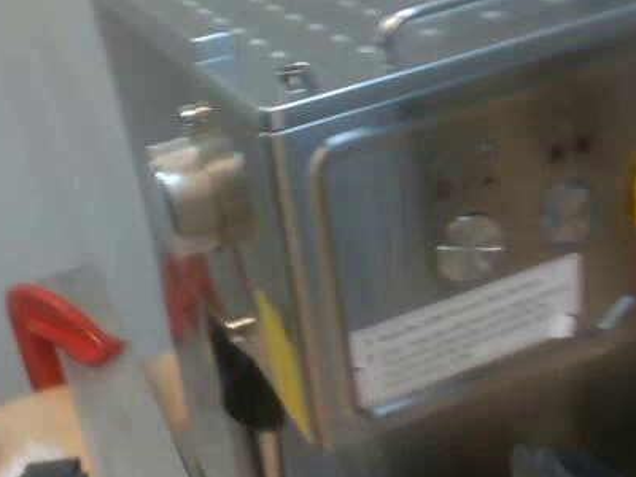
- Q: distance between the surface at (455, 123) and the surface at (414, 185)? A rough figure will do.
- Approx. 2 cm
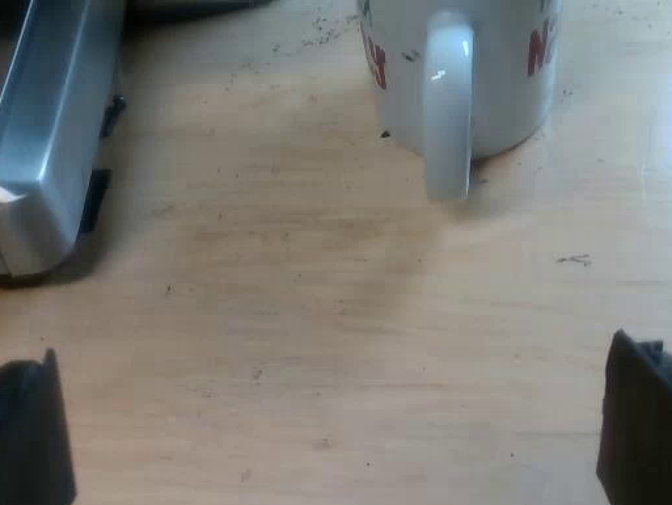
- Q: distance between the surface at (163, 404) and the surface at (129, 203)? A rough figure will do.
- Approx. 10 cm
